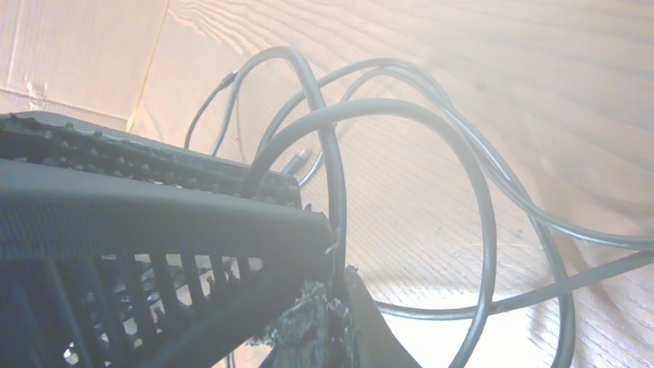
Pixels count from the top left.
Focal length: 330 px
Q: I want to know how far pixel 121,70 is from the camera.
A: 0.711 m.
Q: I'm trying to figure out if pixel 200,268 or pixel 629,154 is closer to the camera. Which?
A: Pixel 200,268.
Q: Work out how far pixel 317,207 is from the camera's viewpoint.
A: 0.252 m.
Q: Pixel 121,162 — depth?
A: 0.087 m.
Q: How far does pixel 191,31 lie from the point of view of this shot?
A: 0.553 m.
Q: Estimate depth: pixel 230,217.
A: 0.061 m.
